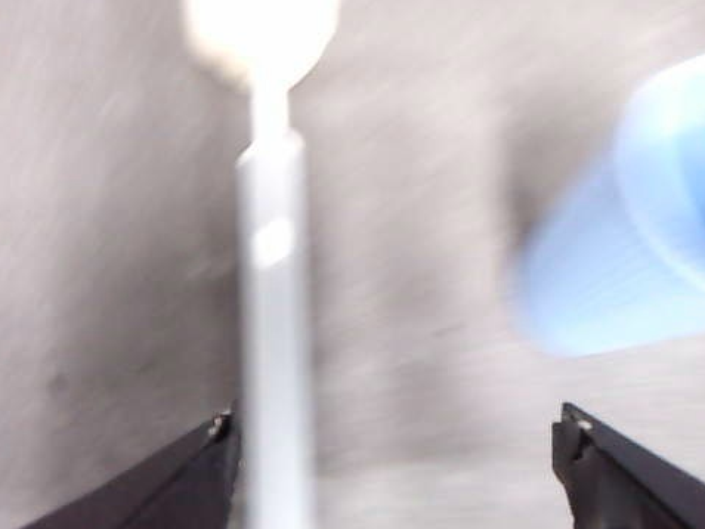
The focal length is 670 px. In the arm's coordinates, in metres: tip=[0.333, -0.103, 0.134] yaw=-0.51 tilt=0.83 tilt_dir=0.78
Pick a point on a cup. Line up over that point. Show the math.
Cup: pixel (699, 220)
Where the gripper would land: (307, 505)
Gap right in the image ≈ 0.141 m
Gap up in the image ≈ 0.104 m
Image right, in the arm's axes = (cos(yaw), sin(yaw)) = (cos(-0.51), sin(-0.51)) = (0.873, -0.488)
Image up, in the arm's axes = (-sin(yaw), cos(yaw)) = (0.488, 0.873)
Move = gap right * image right + gap up * image up = 0.141 * (0.873, -0.488) + 0.104 * (0.488, 0.873) = (0.174, 0.022) m
New position = tip + move = (0.333, -0.103) + (0.174, 0.022) = (0.507, -0.081) m
Length of the move = sqrt(0.174^2 + 0.022^2) = 0.175 m
Lined up to begin with (within 0.02 m)? 0.175 >= 0.02, so no
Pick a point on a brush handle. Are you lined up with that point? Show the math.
Brush handle: pixel (274, 383)
Where the gripper would land: (307, 505)
Gap right in the image ≈ -0.016 m
Gap up in the image ≈ 0.038 m
Image right, in the arm's axes = (cos(yaw), sin(yaw)) = (cos(-0.51), sin(-0.51)) = (0.873, -0.488)
Image up, in the arm's axes = (-sin(yaw), cos(yaw)) = (0.488, 0.873)
Move = gap right * image right + gap up * image up = -0.016 * (0.873, -0.488) + 0.038 * (0.488, 0.873) = (0.005, 0.041) m
New position = tip + move = (0.333, -0.103) + (0.005, 0.041) = (0.338, -0.062) m
Length of the move = sqrt(0.005^2 + 0.041^2) = 0.041 m
Lined up (within 0.02 m)? 0.041 >= 0.02, so no
